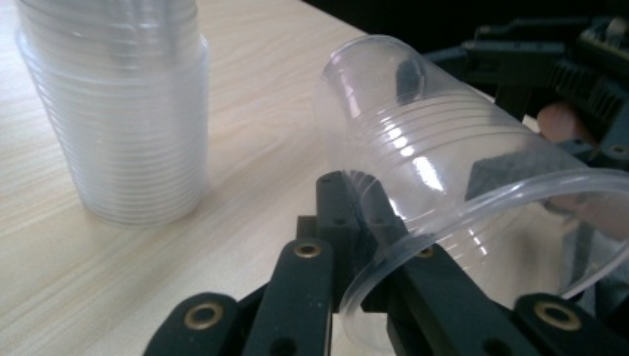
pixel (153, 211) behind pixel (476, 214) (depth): 11cm.
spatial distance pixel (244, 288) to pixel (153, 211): 6cm.
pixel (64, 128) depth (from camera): 14cm.
